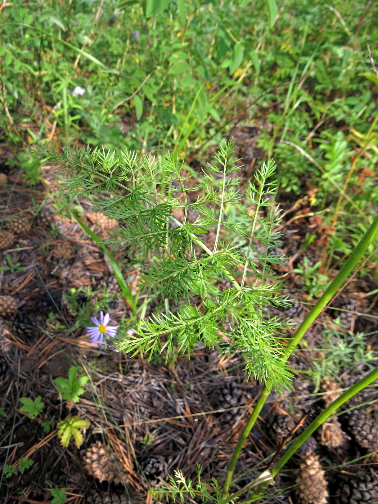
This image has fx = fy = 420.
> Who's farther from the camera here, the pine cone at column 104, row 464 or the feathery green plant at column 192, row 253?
The pine cone
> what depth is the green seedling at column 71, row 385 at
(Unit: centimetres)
Around 41.2 cm
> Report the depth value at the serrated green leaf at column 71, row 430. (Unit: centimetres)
Around 39.4 cm
